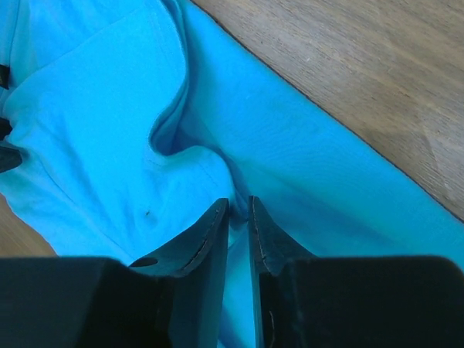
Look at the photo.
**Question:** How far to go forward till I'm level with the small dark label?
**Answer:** Roughly 11.9 cm.

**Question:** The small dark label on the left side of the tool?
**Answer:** Yes.

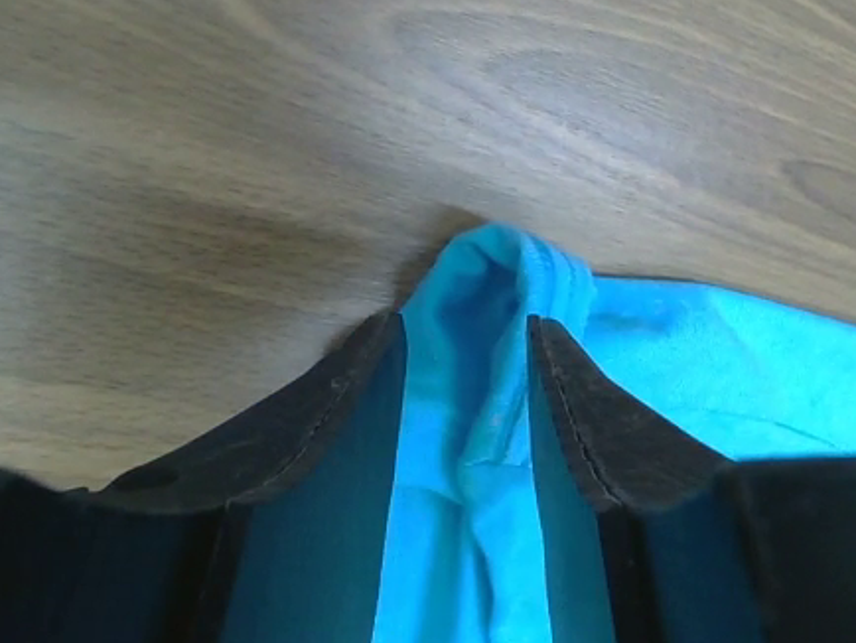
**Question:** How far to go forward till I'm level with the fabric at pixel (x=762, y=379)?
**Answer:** Roughly 3.0 cm.

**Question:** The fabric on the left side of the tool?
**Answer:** No.

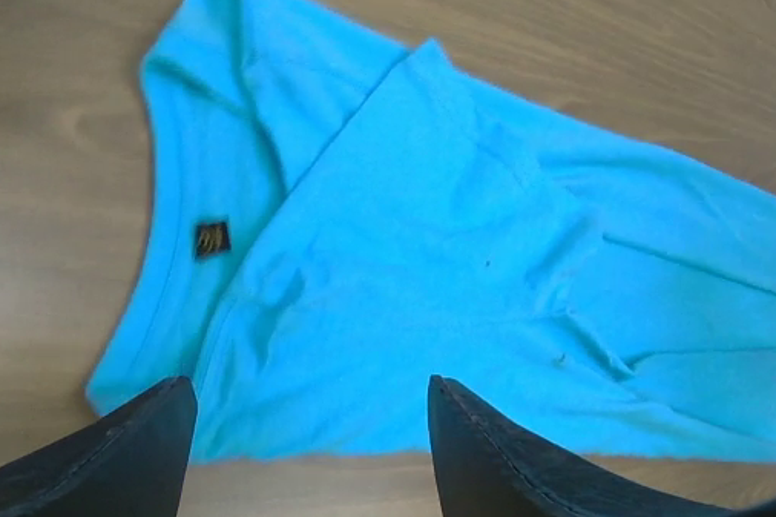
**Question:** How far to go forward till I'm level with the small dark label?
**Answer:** Roughly 12.3 cm.

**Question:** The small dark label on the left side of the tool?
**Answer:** Yes.

